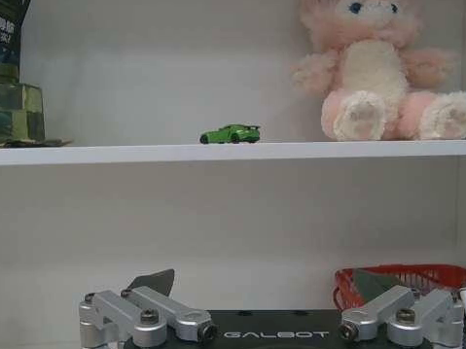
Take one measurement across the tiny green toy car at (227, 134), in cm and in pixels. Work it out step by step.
Actual size ~ 7.6 cm
Edge pixels: (202, 135), (259, 133)
Apparent size = sqrt((259 - 202)**2 + (135 - 133)**2) = 57 px
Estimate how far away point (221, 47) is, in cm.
65.6
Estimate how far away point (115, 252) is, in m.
0.68
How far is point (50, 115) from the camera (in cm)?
64.6
